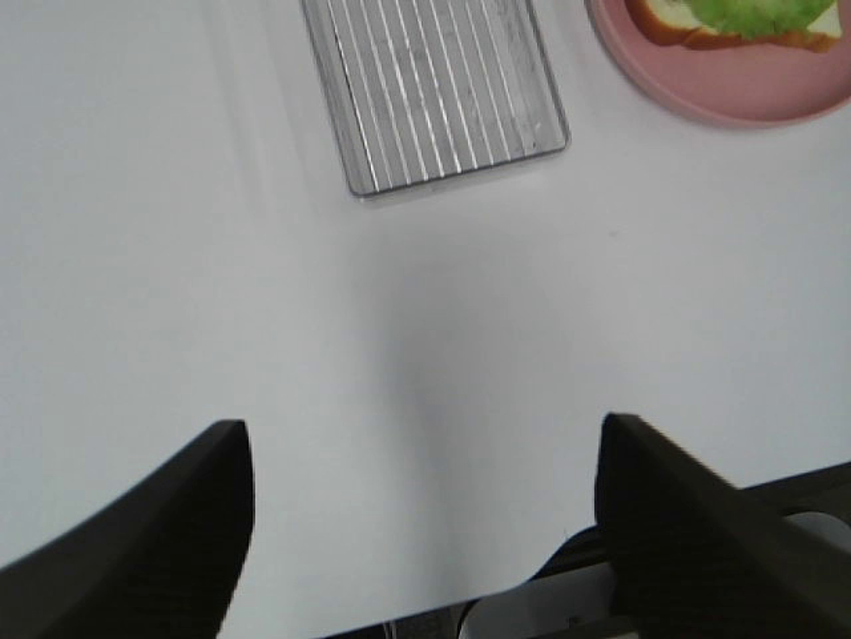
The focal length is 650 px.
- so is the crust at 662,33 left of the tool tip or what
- No.
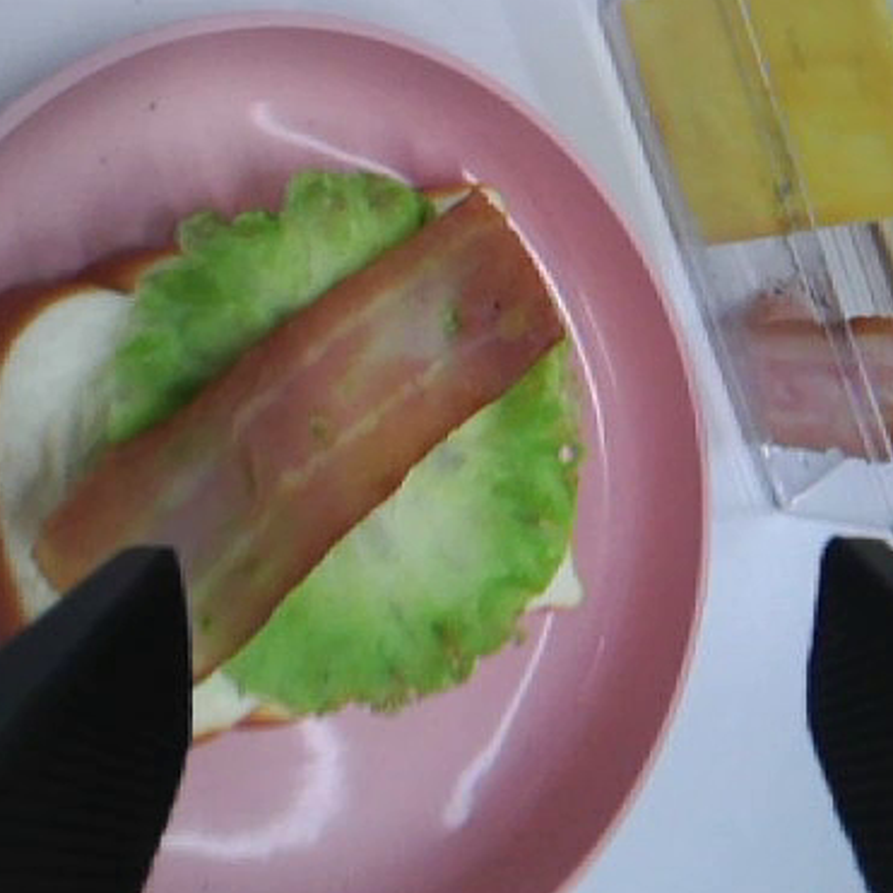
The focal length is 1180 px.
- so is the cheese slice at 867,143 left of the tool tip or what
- No.
